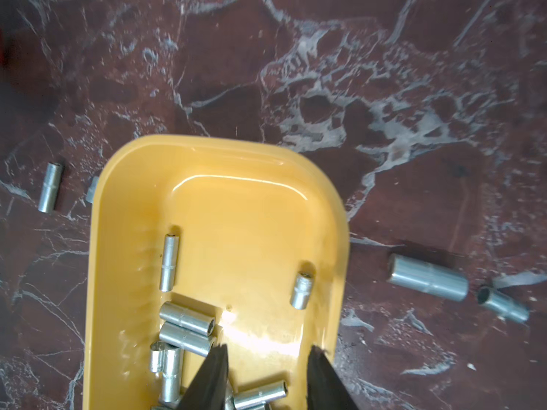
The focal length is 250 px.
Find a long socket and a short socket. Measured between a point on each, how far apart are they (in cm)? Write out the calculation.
Long socket: at (274, 390), depth ≈ 20.4 cm
Short socket: at (303, 281), depth ≈ 19.0 cm
Gap across the image ≈ 9.0 cm
Depth gap = 20.4 − 19.0 = 1.4 cm
Total distance = √(gap across the image² + depth gap²) = √(9.0² + 1.4²) = 9.1 cm
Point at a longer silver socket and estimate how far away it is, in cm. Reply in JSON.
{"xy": [423, 277], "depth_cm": 16.9}
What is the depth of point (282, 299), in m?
0.21
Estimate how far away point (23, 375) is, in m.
0.28
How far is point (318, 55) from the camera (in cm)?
19.0
